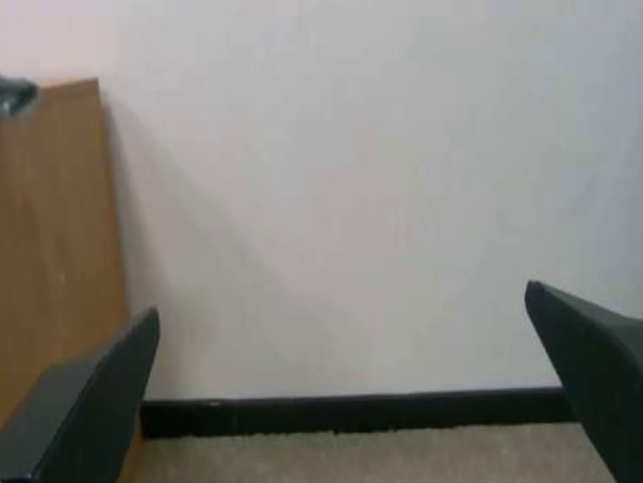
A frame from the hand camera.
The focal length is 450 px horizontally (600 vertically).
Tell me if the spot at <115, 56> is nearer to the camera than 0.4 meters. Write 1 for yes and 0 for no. 0
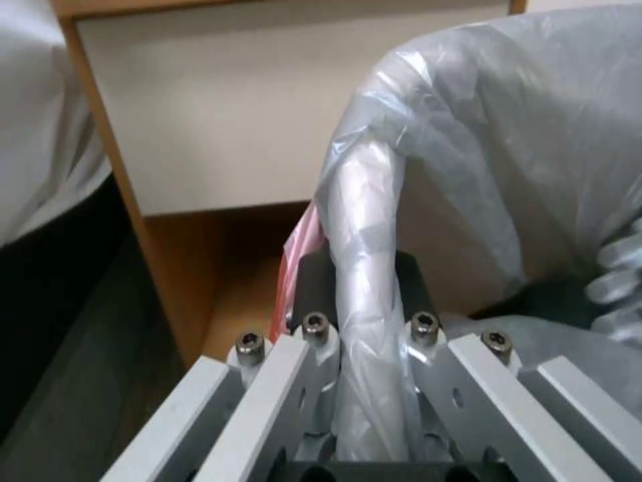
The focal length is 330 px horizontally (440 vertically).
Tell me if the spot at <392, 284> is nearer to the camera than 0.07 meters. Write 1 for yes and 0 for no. 0
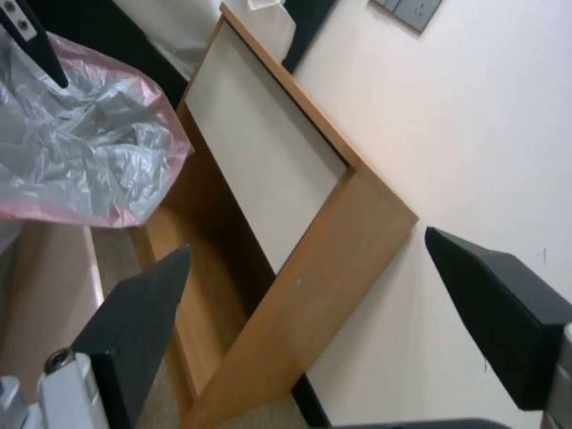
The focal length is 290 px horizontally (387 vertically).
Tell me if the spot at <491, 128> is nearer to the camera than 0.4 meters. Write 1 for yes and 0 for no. 0
